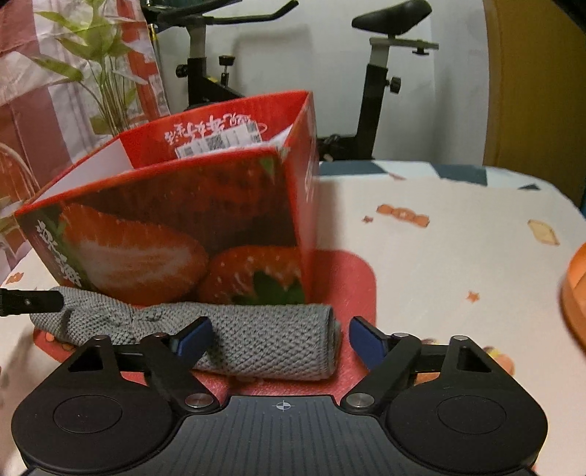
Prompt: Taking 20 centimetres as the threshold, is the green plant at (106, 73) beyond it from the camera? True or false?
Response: true

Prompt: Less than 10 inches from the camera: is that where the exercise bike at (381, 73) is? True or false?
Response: false

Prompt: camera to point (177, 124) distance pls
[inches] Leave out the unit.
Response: 12.8

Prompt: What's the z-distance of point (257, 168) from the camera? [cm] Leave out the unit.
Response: 12.4

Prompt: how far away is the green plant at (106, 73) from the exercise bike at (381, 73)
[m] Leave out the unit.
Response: 0.740

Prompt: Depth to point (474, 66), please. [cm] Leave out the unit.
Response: 39.6

